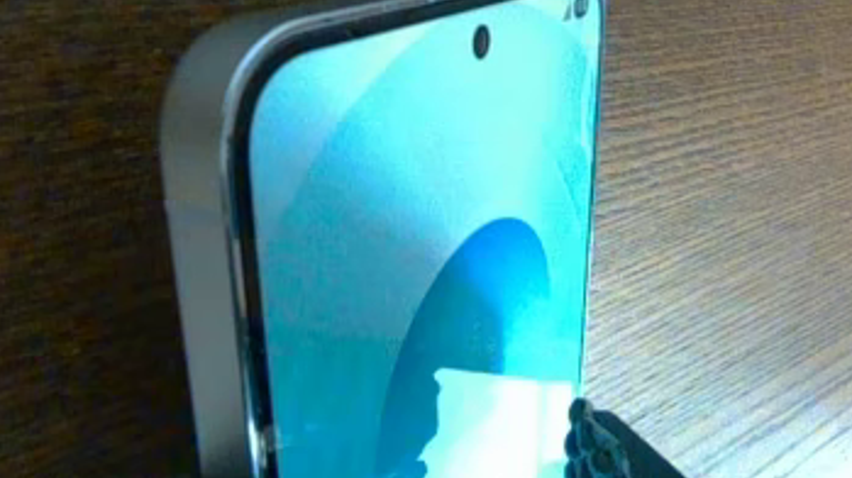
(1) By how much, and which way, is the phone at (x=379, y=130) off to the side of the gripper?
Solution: left by 0.3 centimeters
